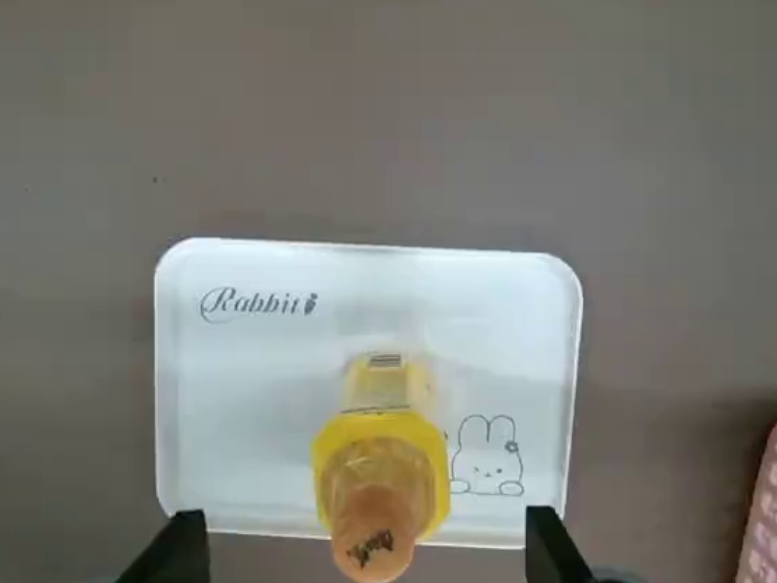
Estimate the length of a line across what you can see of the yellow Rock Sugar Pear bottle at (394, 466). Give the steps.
Actual size ≈ 5.9 cm
Opposite edges: (313, 474), (448, 461)
Apparent size = √((448 − 313)² + (474 − 461)²) = 136 px
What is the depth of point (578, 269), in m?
0.387
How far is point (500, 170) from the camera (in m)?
0.382
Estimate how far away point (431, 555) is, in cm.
41.5
